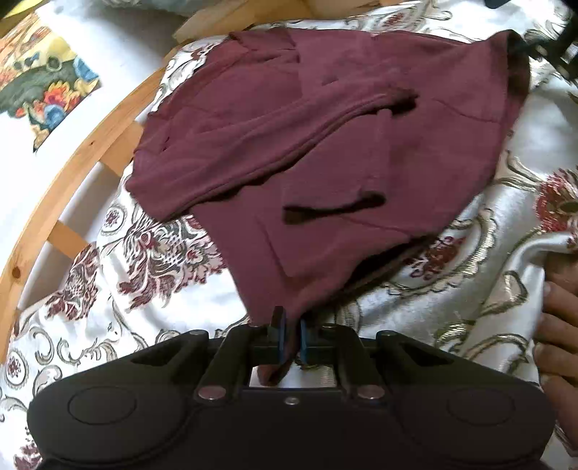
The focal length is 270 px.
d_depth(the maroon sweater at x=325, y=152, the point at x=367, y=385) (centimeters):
15.8
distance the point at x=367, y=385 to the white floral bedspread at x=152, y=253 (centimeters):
29.6
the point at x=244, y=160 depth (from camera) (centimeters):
28.7
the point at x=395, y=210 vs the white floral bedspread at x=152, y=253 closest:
point at x=395, y=210
